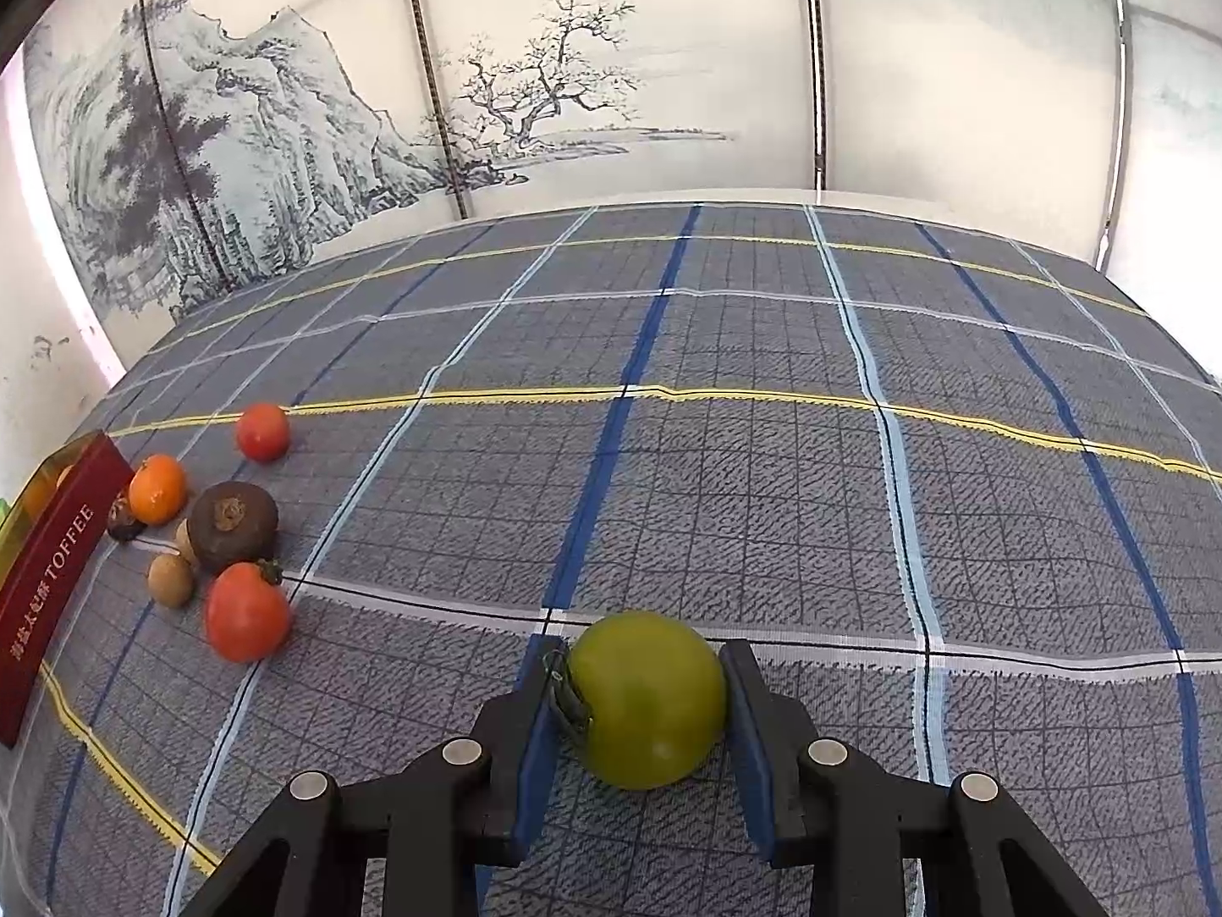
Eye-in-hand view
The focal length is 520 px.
If this photo were rotated 90 degrees clockwise, would the dark round fruit near column 232, row 522 end up below or above the green tomato near column 650, row 682? above
If a sheet slid horizontally across the camera's lens and covered the green tomato near column 650, row 682 before the red tomato near column 260, row 430, which side did it come in from, left or right? right
What sign is the red tomato near column 260, row 430's horizontal offset from centre if rightward counts as positive, negative or positive? negative
If this picture were rotated 90 degrees counterclockwise, which of the green tomato near column 650, row 682 or the dark round fruit near column 232, row 522 would be further left? the dark round fruit
Using a heat-style depth colormap where near is light and far is dark, would the red tomato near column 260, row 430 or the green tomato near column 650, row 682 be the darker patch? Answer the green tomato near column 650, row 682 or the red tomato near column 260, row 430. the red tomato
